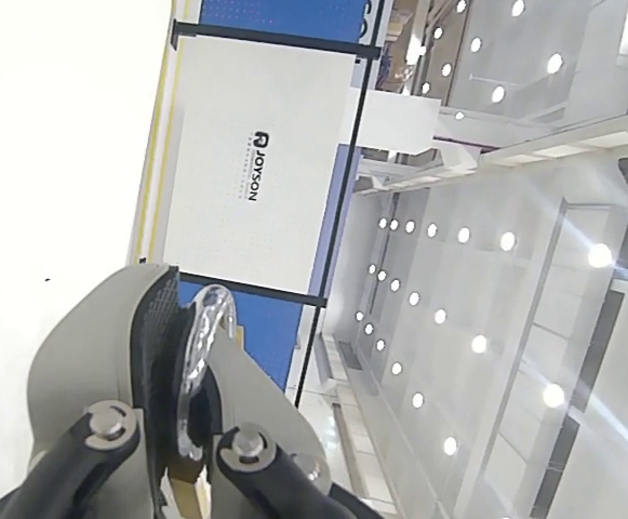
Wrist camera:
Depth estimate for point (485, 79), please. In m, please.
8.922

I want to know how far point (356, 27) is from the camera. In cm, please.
311.8

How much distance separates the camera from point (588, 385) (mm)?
6944

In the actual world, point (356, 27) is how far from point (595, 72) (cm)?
505.1

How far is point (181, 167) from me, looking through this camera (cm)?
324.9

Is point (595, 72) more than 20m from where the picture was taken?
No

